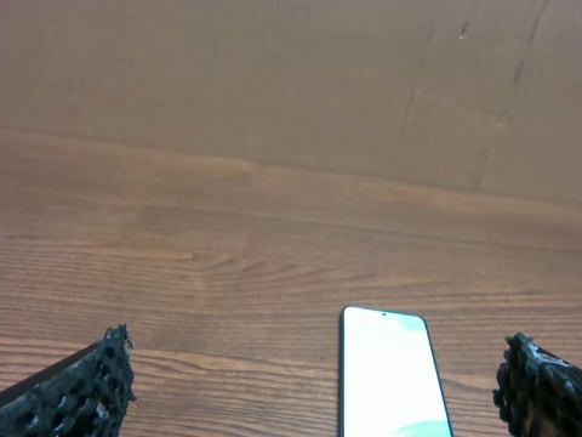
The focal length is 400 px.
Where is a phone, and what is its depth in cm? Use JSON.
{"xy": [391, 402], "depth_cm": 27.6}
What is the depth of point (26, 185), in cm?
45.5
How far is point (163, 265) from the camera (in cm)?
37.2
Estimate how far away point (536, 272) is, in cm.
46.2
